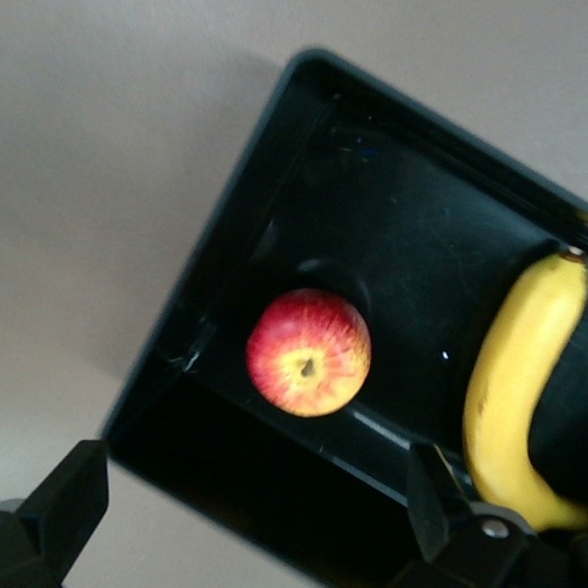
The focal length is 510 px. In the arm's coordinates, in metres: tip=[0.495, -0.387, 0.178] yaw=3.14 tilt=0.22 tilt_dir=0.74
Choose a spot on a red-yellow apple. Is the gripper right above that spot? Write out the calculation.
Red-yellow apple: at (309, 340)
Where the gripper would land: (307, 338)
Gap right in the picture ≈ 0.001 m
Gap up in the picture ≈ -0.001 m
Picture right, in the arm's axes = (cos(yaw), sin(yaw)) = (cos(3.14), sin(3.14)) = (-1.000, 0.002)
Picture up, in the arm's axes = (-sin(yaw), cos(yaw)) = (-0.002, -1.000)
Move = gap right * picture right + gap up * picture up = 0.001 * (-1.000, 0.002) + (-0.001) * (-0.002, -1.000) = (-0.001, 0.001) m
Goal = tip + move = (0.495, -0.387) + (-0.001, 0.001) = (0.494, -0.386) m
Length of the move = sqrt((-0.001)^2 + 0.001^2) = 0.001 m
Lined up (within 0.02 m)? 0.001 < 0.02, so yes
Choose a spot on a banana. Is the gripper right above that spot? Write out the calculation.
Banana: at (537, 320)
Where the gripper would land: (307, 338)
Gap right in the picture ≈ 0.126 m
Gap up in the picture ≈ 0.004 m
Picture right, in the arm's axes = (cos(yaw), sin(yaw)) = (cos(3.14), sin(3.14)) = (-1.000, 0.002)
Picture up, in the arm's axes = (-sin(yaw), cos(yaw)) = (-0.002, -1.000)
Move = gap right * picture right + gap up * picture up = 0.126 * (-1.000, 0.002) + 0.004 * (-0.002, -1.000) = (-0.126, -0.004) m
Goal = tip + move = (0.495, -0.387) + (-0.126, -0.004) = (0.369, -0.391) m
Length of the move = sqrt((-0.126)^2 + (-0.004)^2) = 0.126 m
Lined up (within 0.02 m)? 0.126 >= 0.02, so no
